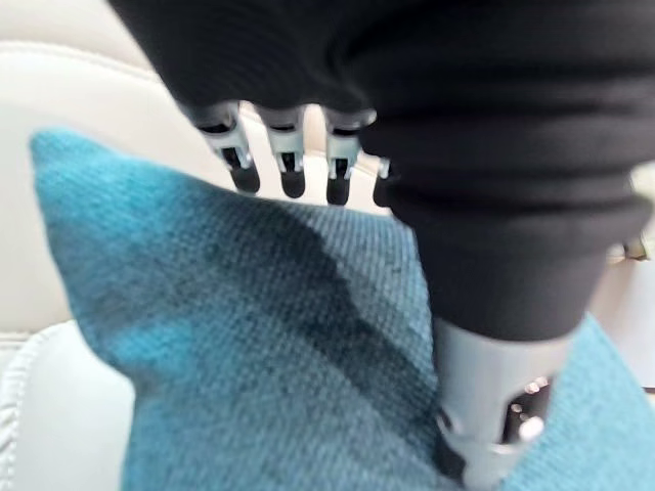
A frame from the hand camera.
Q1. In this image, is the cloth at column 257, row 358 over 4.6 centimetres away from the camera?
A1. yep

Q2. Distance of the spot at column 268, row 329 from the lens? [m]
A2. It's about 0.109 metres away.

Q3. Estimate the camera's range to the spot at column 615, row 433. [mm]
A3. Estimated at 124 millimetres.

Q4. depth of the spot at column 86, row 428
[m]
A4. Roughly 0.141 metres from the viewpoint.

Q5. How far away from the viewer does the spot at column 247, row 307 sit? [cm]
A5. The depth is 11.2 centimetres.

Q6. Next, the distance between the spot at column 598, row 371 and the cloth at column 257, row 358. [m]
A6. Somewhere around 0.153 metres.

